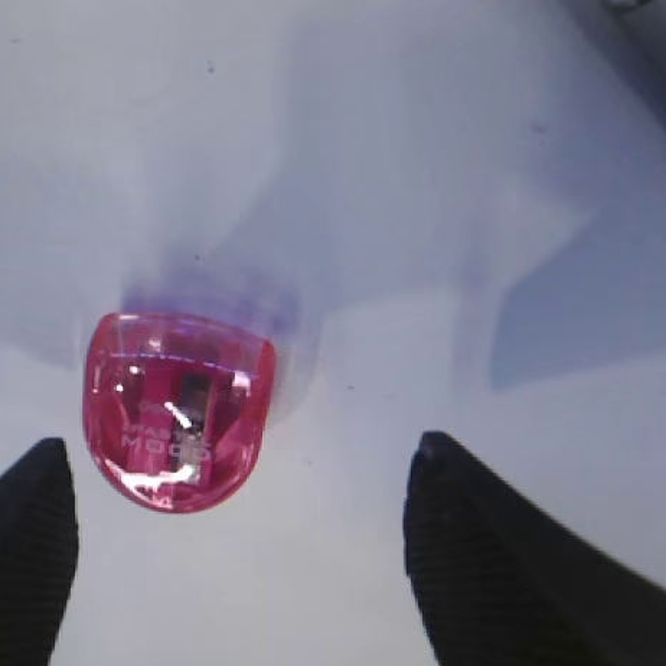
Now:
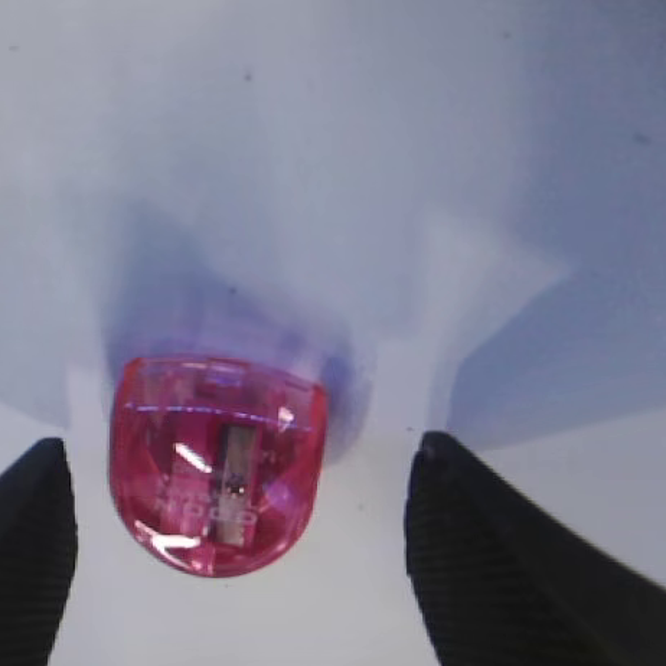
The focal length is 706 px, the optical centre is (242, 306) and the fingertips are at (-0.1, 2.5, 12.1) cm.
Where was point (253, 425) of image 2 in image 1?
[211, 373]
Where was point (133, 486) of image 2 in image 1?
[103, 425]
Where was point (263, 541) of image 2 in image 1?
[217, 478]
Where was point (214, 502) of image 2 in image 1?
[173, 439]
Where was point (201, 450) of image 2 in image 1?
[164, 393]
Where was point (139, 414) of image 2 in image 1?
[110, 360]
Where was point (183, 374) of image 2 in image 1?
[151, 326]
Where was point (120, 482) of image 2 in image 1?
[92, 421]
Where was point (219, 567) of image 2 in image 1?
[178, 502]
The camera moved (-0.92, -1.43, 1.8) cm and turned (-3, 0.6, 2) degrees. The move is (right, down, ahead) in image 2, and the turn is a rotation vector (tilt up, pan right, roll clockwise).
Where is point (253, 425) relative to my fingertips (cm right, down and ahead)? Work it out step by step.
In image 1: (211, 373)
Lens distortion: small
With the camera's turn undone = (211, 373) rotated by (3, -0.6, -2) degrees = (205, 337)
Disparity in y = 337 - 425 = -88 px
Pixels from centre = 337 - 306 = 31 px
Depth = (focal length * move down - pixels from centre * move ahead) / disparity = (706 * (-1.43) - 31 * 1.8) / (-88) = (-1009.58 - 55.8) / (-88) = -1065.38 / (-88) = 12.1 cm
Right of the camera = (x - centre x) * depth / focal length = (253 - 242) * 12.1 / 706 = 0.2 cm
Down from the camera = (y - centre y) * depth / focal length = (425 - 306) * 12.1 / 706 = 2.0 cm
From the fingertips = (right, down, depth) - fingertips = (0.2, 2.0, 12.1) - (-0.1, 2.5, 12.1) = (0.3, -0.5, 0.0) cm
If I closed now, would that point be between the fingertips? yes
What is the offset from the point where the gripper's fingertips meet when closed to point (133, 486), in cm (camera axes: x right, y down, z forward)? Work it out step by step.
In image 1: (103, 425)
Lens distortion: small
With the camera's turn undone = (103, 425) rotated by (3, -0.6, -2) degrees = (100, 392)
Disparity in y = 392 - 486 = -94 px
Pixels from centre = 392 - 306 = 86 px
Depth = (focal length * move down - pixels from centre * move ahead) / disparity = (706 * (-1.43) - 86 * 1.8) / (-94) = (-1009.58 - 154.8) / (-94) = -1164.38 / (-94) = 12.4 cm
Right of the camera = (x - centre x) * depth / focal length = (133 - 242) * 12.4 / 706 = -1.9 cm
Down from the camera = (y - centre y) * depth / focal length = (486 - 306) * 12.4 / 706 = 3.2 cm
From the fingertips = (right, down, depth) - fingertips = (-1.9, 3.2, 12.4) - (-0.1, 2.5, 12.1) = (-1.8, 0.7, 0.3) cm
If I closed now, would that point be between the fingertips? yes
